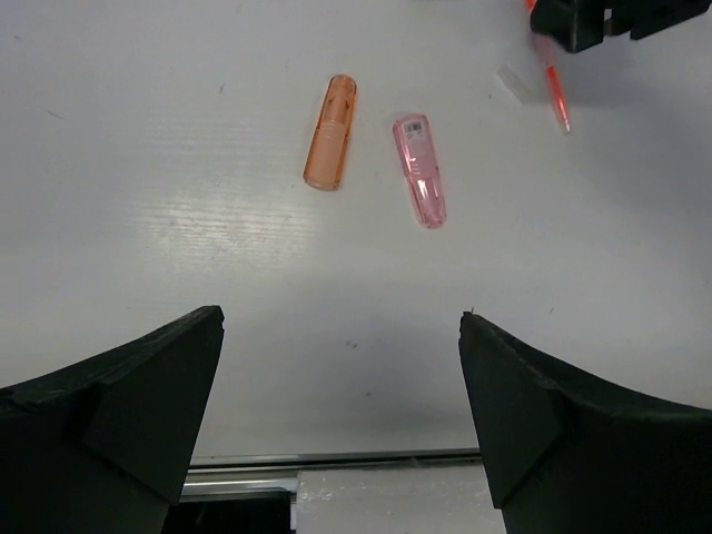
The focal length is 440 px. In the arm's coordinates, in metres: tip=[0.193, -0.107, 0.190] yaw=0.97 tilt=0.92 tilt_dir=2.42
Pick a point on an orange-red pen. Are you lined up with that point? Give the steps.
Orange-red pen: pixel (545, 49)
Spot straight below the gripper: (309, 298)
Gap right in the picture ≈ 0.185 m
Gap up in the picture ≈ 0.202 m
Picture right, in the arm's axes = (cos(yaw), sin(yaw)) = (cos(0.97), sin(0.97)) = (0.565, 0.825)
Picture up, in the arm's axes = (-sin(yaw), cos(yaw)) = (-0.825, 0.565)
Move = gap right * picture right + gap up * picture up = 0.185 * (0.565, 0.825) + 0.202 * (-0.825, 0.565) = (-0.062, 0.267) m
Target = tip + move = (0.193, -0.107) + (-0.062, 0.267) = (0.131, 0.160) m
Distance to move = sqrt((-0.062)^2 + 0.267^2) = 0.274 m
Lined up (within 0.02 m)? 0.274 >= 0.02, so no
